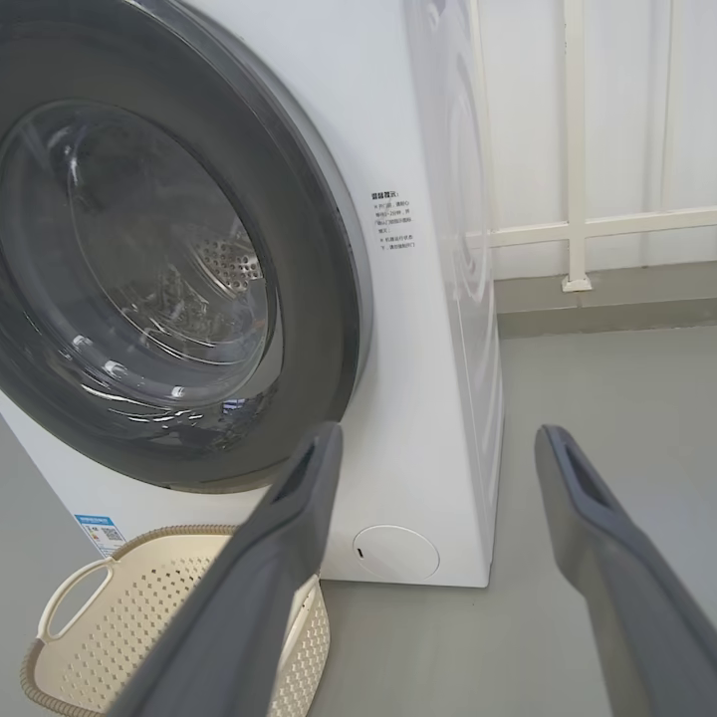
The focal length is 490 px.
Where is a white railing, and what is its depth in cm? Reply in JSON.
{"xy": [577, 230], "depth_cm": 115.2}
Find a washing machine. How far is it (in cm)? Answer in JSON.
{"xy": [169, 177], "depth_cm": 44.0}
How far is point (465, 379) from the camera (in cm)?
49.0
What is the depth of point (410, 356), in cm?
44.9
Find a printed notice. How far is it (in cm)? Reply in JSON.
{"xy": [395, 225], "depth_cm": 39.2}
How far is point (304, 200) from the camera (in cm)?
34.8
